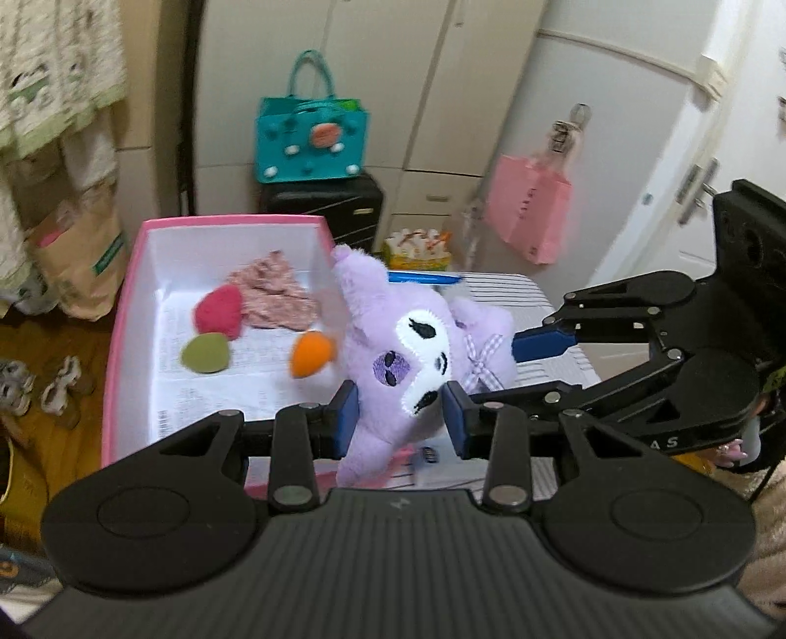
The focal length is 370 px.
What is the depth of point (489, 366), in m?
0.181
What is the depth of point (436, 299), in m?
0.182
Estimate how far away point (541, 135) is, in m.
1.092
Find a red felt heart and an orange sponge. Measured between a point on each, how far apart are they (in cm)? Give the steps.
Red felt heart: at (219, 311), depth ≈ 36.3 cm
Orange sponge: at (315, 349), depth ≈ 37.3 cm
Gap in the image plane ≈ 11.3 cm
Depth gap = 37.3 - 36.3 = 1.0 cm
Straight-line distance = √(gap in the image plane² + depth gap²) = √(11.3² + 1.0²) = 11.3 cm
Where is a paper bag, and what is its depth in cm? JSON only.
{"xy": [86, 258], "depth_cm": 76.5}
